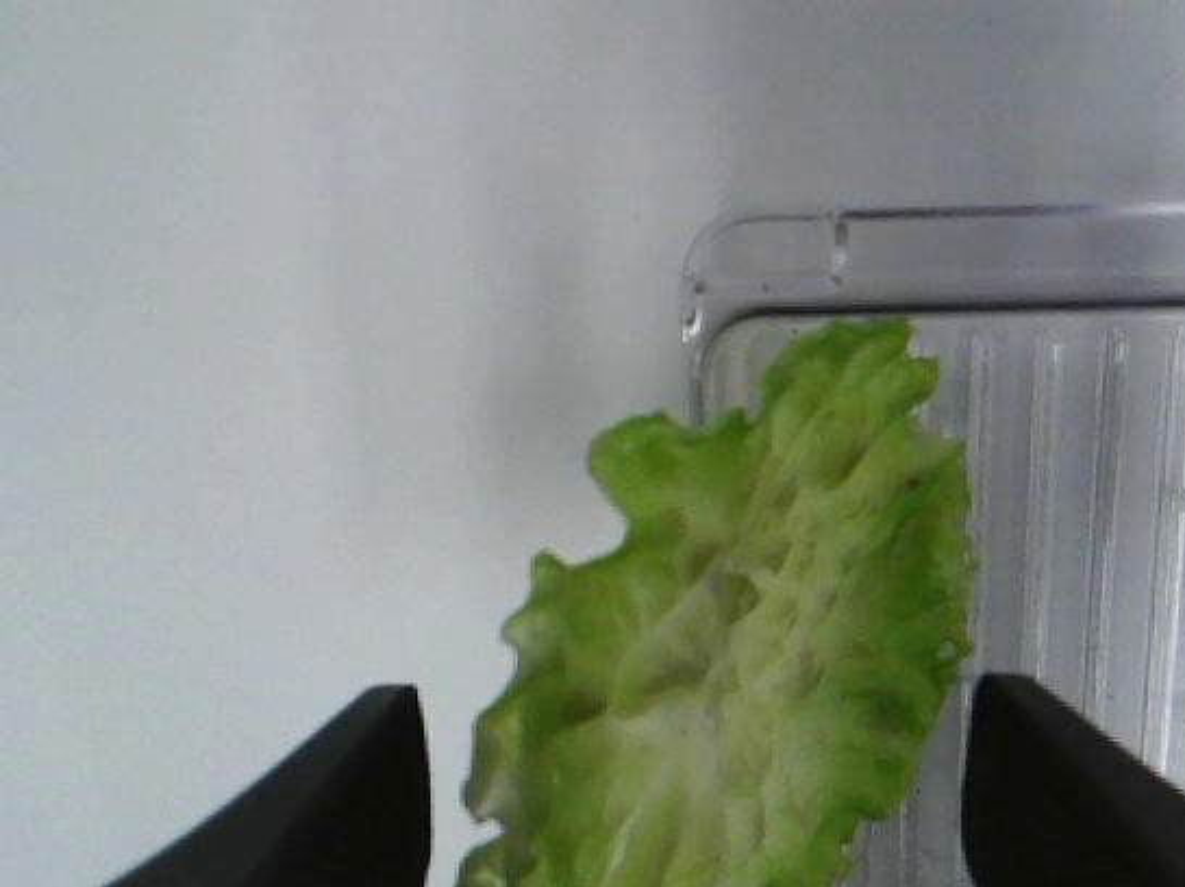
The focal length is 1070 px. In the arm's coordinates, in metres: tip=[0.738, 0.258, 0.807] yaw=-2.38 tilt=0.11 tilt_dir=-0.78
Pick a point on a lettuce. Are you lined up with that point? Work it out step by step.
Lettuce: at (722, 701)
Going straight down, the gripper lands at: (690, 704)
Gap right in the image ≈ 0.004 m
Gap up in the image ≈ -0.006 m
Image right, in the arm's axes = (cos(yaw), sin(yaw)) = (cos(-2.38), sin(-2.38)) = (-0.724, -0.690)
Image up, in the arm's axes = (-sin(yaw), cos(yaw)) = (0.690, -0.724)
Move = gap right · image right + gap up · image up = 0.004 · (-0.724, -0.690) + (-0.006) · (0.690, -0.724) = (-0.007, 0.002) m
New position = tip + move = (0.738, 0.258) + (-0.007, 0.002) = (0.731, 0.260) m
Distance to move = √((-0.007)² + 0.002²) = 0.007 m
Lined up (within 0.02 m)? 0.007 < 0.02, so yes
